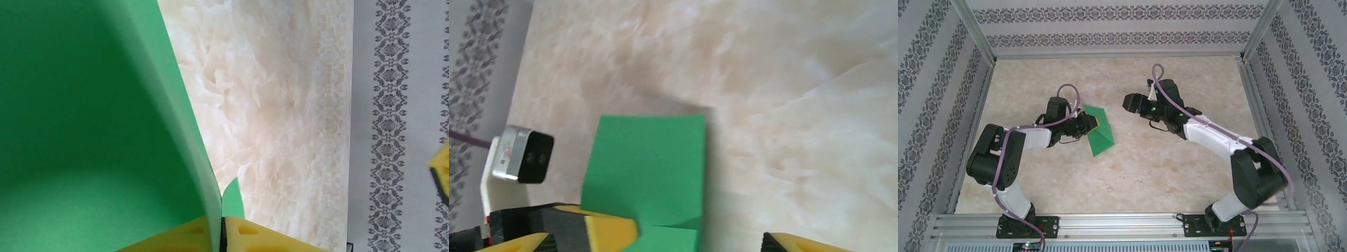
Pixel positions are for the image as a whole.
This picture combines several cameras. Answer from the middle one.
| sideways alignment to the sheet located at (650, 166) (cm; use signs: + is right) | -0.6 |
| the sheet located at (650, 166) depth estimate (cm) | 26.1 |
